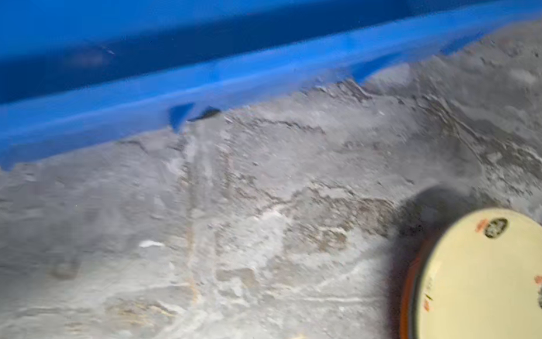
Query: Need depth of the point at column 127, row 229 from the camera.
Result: Depth: 9.1 inches.
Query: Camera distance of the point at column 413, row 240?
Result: Depth: 12.7 inches.
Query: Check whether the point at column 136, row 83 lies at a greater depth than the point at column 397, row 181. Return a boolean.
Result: false
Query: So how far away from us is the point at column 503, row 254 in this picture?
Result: Estimated at 13.0 inches.
